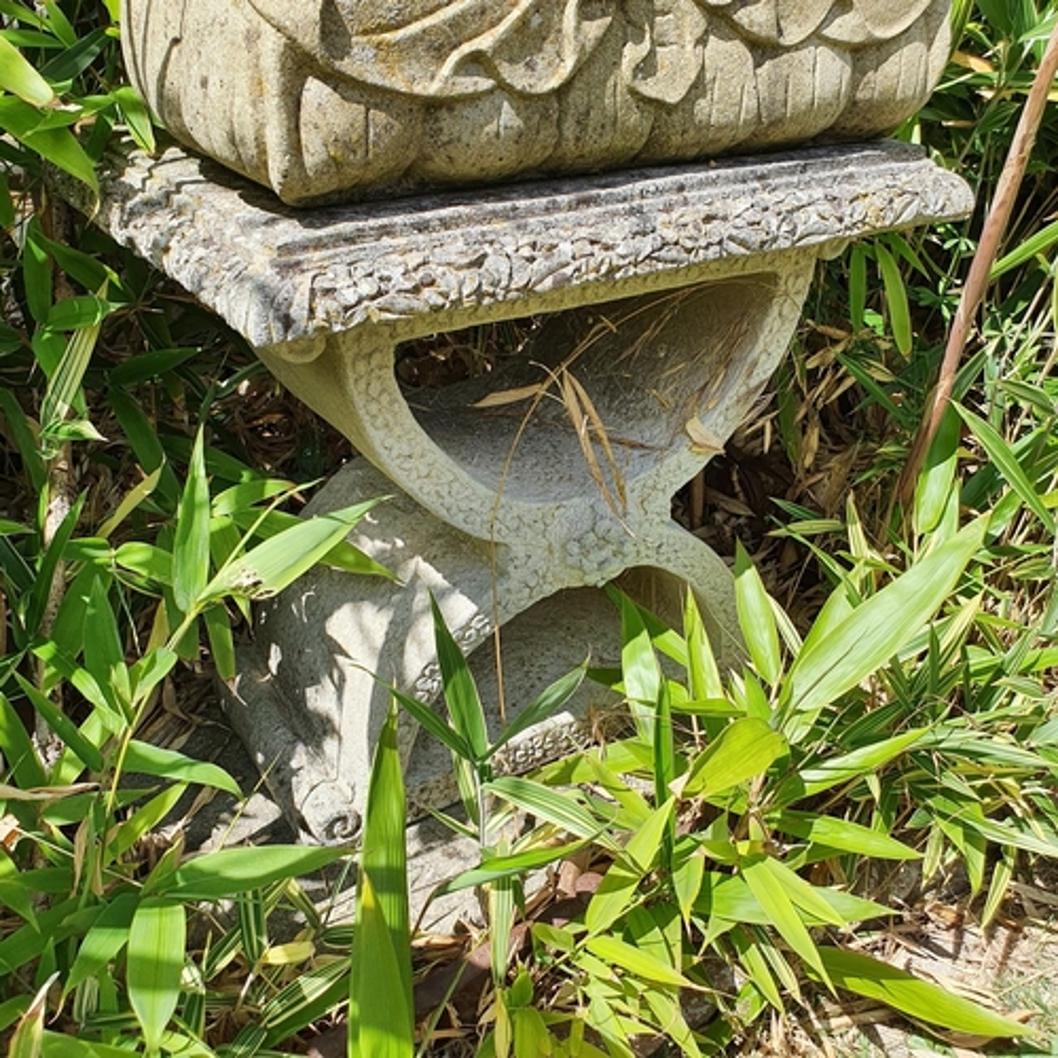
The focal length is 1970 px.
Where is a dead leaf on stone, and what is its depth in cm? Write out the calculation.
Location: (511, 396)
Endpoints: (470, 405), (549, 384)
Span in the image = √((549 - 470)² + (405 - 384)²) = 82 px
Physical span ≈ 4.3 cm
Depth = focal length × physical span / span in the image = 1970 × 4.3 / 82 = 103.3 cm
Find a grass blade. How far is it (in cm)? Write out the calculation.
Location: (872, 631)
Endpoints: (783, 716), (987, 523)
Span in the image = √((987 - 783)² + (716 - 523)²) = 281 px
Physical span ≈ 14.2 cm
Depth = focal length × physical span / span in the image = 1970 × 14.2 / 281 = 99.6 cm
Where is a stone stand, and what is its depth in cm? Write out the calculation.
Location: (511, 430)
Endpoints: (231, 690), (898, 144)
Span in the image = √((898 - 231)² + (690 - 144)²) = 862 px
Physical span ≈ 46.3 cm
Depth = focal length × physical span / span in the image = 1970 × 46.3 / 862 = 105.8 cm
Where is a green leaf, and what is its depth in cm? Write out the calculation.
Location: (386, 866)
Endpoints: (390, 709), (407, 1035)
Span in the image = √((407 - 390)² + (1035 - 709)²) = 326 px
Physical span ≈ 13.8 cm
Depth = focal length × physical span / span in the image = 1970 × 13.8 / 326 = 83.4 cm
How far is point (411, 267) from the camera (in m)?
0.894
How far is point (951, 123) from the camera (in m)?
1.269
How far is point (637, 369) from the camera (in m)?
1.156
